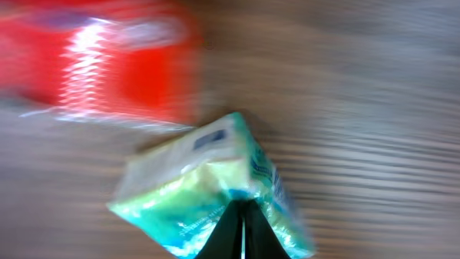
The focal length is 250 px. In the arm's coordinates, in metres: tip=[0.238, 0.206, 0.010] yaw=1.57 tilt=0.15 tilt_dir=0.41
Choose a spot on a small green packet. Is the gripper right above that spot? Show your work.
Small green packet: at (210, 168)
Going straight down, the gripper lands at: (240, 173)
Offset right in the picture: about -0.011 m
Offset up in the picture: about 0.018 m
Picture right, in the arm's axes = (cos(yaw), sin(yaw)) = (cos(1.57), sin(1.57)) = (0.001, 1.000)
Picture up, in the arm's axes = (-sin(yaw), cos(yaw)) = (-1.000, 0.001)
Move = offset right * picture right + offset up * picture up = -0.011 * (0.001, 1.000) + 0.018 * (-1.000, 0.001) = (-0.018, -0.011) m
Goal = tip + move = (0.238, 0.206) + (-0.018, -0.011) = (0.220, 0.195) m
Distance to move = sqrt((-0.018)^2 + (-0.011)^2) = 0.021 m
Lined up (within 0.02 m)? 0.021 >= 0.02, so no
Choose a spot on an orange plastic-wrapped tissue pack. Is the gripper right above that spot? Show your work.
Orange plastic-wrapped tissue pack: at (100, 40)
Going straight down, the gripper lands at: (240, 173)
Offset right in the picture: about -0.042 m
Offset up in the picture: about 0.061 m
Picture right, in the arm's axes = (cos(yaw), sin(yaw)) = (cos(1.57), sin(1.57)) = (0.001, 1.000)
Picture up, in the arm's axes = (-sin(yaw), cos(yaw)) = (-1.000, 0.001)
Move = offset right * picture right + offset up * picture up = -0.042 * (0.001, 1.000) + 0.061 * (-1.000, 0.001) = (-0.061, -0.042) m
Goal = tip + move = (0.238, 0.206) + (-0.061, -0.042) = (0.177, 0.164) m
Distance to move = sqrt((-0.061)^2 + (-0.042)^2) = 0.074 m
Lined up (within 0.02 m)? 0.074 >= 0.02, so no
